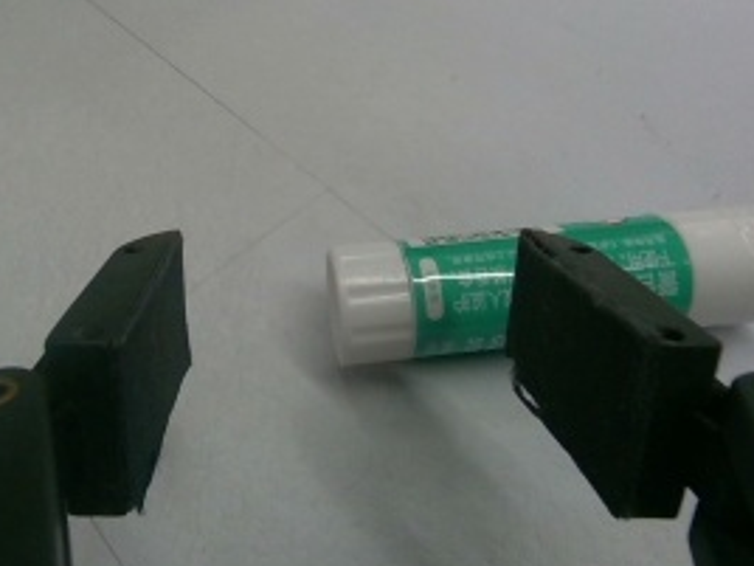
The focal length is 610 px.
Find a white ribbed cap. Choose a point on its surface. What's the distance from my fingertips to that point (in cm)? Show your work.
Where the fingertips would meet: pixel (342, 277), depth ≈ 11.2 cm
White ribbed cap: pixel (372, 316), depth ≈ 12.1 cm
Forward = object depth − fingertip depth = 12.1 − 11.2 = 0.9 cm
Right of the fingertips ≈ 0.7 cm
Down from the fingertips ≈ 0.8 cm
Total distance = √(forward² + right² + down²) = √(0.9² + 0.7² + 0.8²) = 1.4 cm
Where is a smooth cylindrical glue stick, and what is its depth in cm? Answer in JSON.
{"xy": [417, 291], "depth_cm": 12.1}
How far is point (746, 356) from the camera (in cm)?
13.6
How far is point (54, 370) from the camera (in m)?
0.068
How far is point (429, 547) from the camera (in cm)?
11.6
